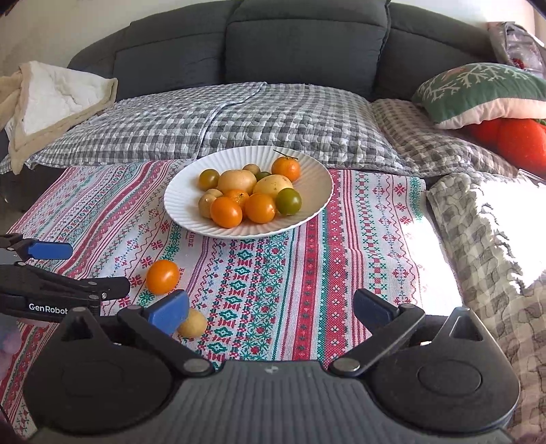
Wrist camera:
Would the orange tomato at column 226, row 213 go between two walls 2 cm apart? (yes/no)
no
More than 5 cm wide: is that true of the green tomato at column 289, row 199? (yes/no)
no
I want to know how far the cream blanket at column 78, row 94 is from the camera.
838 mm
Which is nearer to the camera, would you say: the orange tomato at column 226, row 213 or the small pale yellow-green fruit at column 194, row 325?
the small pale yellow-green fruit
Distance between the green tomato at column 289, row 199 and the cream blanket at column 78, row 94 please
1286 mm
